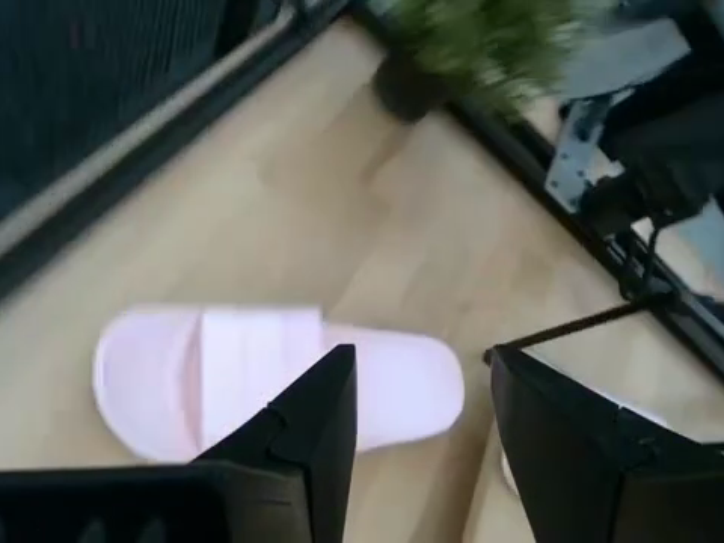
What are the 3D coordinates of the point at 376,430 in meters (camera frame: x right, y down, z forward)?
(0.010, 0.109, 0.333)

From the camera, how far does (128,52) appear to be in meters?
0.663

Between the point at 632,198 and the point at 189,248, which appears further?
the point at 632,198

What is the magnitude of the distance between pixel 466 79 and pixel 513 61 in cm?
3.6

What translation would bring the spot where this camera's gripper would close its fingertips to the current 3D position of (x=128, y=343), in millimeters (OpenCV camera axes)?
(-143, 20, 165)

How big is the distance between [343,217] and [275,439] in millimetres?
348

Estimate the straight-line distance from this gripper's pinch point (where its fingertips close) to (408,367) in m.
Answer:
0.253

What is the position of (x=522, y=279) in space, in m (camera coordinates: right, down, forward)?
(0.164, 0.008, 0.491)

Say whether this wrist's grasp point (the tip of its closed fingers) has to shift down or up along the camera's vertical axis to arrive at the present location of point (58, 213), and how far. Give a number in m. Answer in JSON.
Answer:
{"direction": "up", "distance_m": 0.054}

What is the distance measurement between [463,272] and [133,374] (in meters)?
0.292

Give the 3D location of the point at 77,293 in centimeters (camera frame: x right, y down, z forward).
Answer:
(-16.8, 1.3, 29.3)

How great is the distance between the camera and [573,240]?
559 mm

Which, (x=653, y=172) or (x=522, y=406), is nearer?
(x=522, y=406)

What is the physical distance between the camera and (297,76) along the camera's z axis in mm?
428

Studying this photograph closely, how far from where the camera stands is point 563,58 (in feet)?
1.193

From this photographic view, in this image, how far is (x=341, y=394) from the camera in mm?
80

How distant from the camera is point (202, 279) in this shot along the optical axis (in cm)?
33.2

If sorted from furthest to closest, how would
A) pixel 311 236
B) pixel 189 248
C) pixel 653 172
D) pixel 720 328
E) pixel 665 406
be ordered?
1. pixel 720 328
2. pixel 665 406
3. pixel 653 172
4. pixel 311 236
5. pixel 189 248

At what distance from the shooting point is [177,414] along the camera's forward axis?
278 mm

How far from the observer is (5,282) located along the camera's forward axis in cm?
27.1

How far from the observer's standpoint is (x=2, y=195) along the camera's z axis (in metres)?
0.538

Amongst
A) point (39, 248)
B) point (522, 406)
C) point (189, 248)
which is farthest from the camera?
point (189, 248)

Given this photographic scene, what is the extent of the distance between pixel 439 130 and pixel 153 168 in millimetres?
287

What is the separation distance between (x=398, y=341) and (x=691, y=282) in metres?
0.533

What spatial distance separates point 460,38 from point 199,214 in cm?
22.3

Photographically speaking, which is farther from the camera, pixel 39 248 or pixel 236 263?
pixel 236 263

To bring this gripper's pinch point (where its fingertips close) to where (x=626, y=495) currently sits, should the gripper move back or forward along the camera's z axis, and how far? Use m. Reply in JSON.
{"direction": "back", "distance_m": 0.053}
